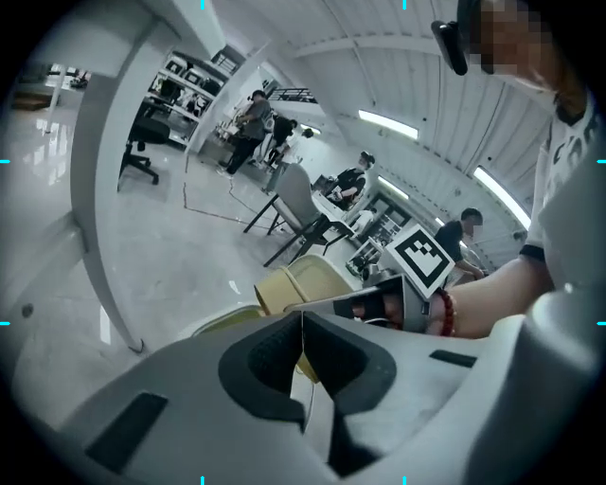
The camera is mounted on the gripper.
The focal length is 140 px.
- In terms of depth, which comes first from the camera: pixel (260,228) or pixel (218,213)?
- Pixel (218,213).
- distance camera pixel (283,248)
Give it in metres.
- 1.148 m.
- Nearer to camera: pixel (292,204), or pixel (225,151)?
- Pixel (292,204).
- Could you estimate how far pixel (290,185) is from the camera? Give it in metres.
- 0.983 m.
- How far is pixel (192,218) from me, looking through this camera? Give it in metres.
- 0.976 m.
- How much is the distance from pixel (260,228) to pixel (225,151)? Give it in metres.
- 2.399 m.
